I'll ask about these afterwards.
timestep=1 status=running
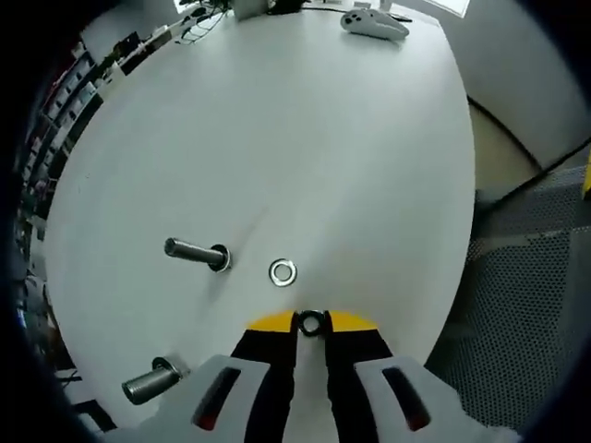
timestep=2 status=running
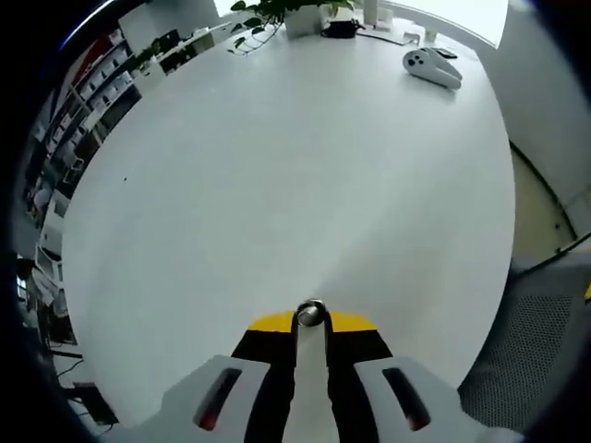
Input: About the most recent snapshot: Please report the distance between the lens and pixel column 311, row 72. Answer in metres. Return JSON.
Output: {"answer_m": 0.290}
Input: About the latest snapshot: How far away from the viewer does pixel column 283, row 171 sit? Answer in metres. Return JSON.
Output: {"answer_m": 0.203}
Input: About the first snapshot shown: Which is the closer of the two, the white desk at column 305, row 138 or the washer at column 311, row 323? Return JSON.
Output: {"answer": "washer"}
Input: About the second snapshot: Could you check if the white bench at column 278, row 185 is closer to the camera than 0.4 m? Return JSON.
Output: {"answer": true}
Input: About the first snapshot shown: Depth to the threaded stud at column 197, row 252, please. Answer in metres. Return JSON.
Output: {"answer_m": 0.098}
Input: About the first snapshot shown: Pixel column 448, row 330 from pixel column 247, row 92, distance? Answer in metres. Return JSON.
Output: {"answer_m": 0.320}
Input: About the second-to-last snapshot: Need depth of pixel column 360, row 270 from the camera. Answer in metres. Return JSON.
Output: {"answer_m": 0.130}
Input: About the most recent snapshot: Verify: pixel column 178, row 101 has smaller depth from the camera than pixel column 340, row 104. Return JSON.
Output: {"answer": false}
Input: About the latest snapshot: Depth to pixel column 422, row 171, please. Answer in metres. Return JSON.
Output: {"answer_m": 0.187}
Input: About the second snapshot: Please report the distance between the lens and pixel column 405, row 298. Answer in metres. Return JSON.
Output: {"answer_m": 0.144}
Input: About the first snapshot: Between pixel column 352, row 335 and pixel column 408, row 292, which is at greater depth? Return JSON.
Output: {"answer": "pixel column 408, row 292"}
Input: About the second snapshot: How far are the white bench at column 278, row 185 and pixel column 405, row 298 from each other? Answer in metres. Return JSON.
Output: {"answer_m": 0.164}
